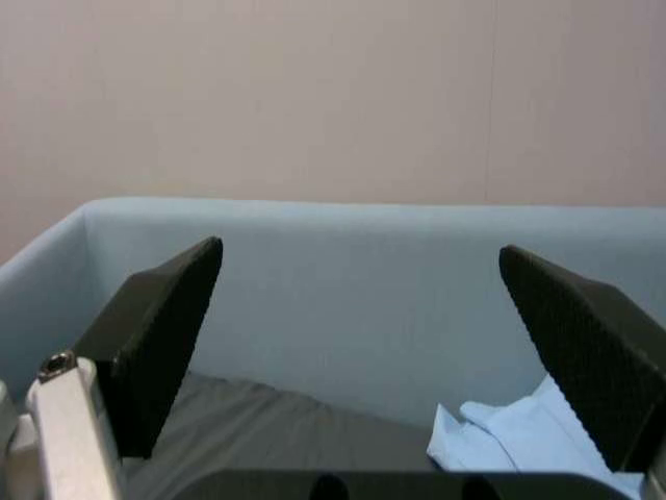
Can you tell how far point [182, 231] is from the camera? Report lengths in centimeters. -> 57 centimeters.
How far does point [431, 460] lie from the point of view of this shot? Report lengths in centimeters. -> 66 centimeters.
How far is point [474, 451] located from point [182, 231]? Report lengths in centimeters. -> 58 centimeters.
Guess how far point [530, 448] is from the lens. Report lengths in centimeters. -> 54 centimeters.
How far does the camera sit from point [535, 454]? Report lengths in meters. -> 0.53 meters.
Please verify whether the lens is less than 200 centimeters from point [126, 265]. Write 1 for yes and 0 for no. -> 1
